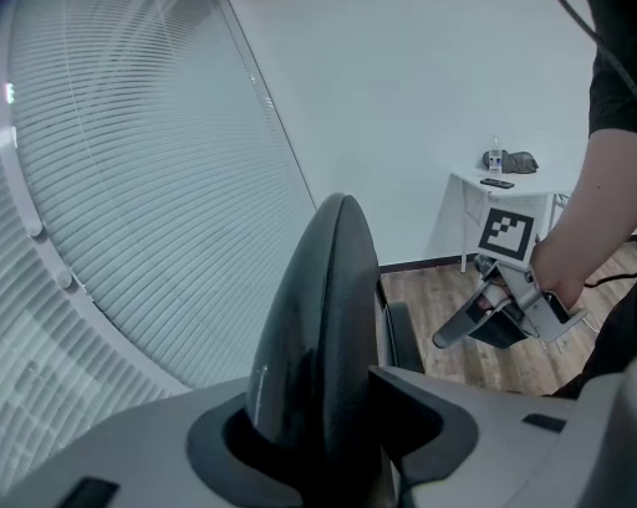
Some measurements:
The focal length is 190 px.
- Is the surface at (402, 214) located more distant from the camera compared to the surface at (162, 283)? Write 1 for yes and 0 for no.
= 1
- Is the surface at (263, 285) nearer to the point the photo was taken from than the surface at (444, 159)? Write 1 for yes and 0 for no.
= 1
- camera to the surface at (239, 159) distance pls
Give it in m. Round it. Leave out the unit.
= 0.70
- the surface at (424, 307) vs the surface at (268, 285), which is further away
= surface at (424, 307)
